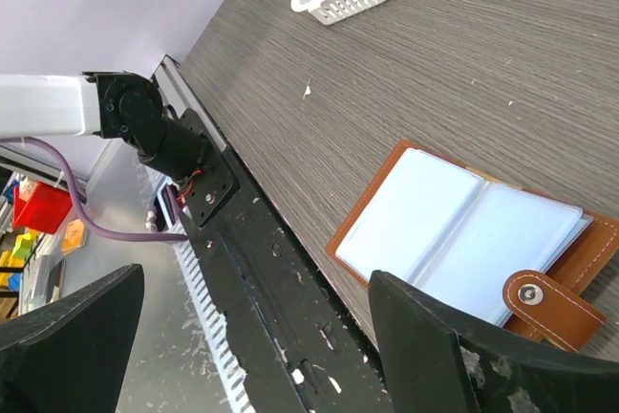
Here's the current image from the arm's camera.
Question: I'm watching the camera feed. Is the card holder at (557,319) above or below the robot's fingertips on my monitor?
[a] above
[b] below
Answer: b

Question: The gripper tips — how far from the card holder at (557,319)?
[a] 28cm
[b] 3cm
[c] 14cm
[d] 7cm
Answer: c

